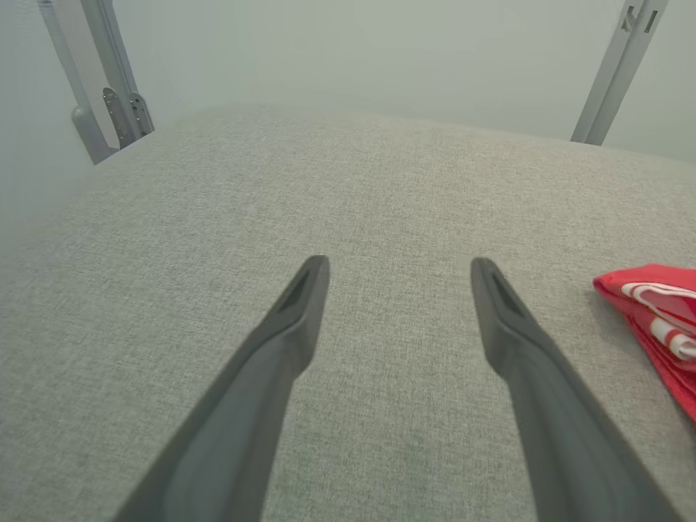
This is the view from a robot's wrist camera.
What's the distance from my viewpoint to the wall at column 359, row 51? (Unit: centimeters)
67.2 cm
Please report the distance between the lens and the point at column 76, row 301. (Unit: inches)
8.6 in
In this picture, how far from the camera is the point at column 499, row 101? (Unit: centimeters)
66.3 cm
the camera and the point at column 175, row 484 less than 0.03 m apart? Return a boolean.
False
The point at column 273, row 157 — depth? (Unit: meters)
0.336 m
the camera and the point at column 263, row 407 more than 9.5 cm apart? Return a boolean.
False
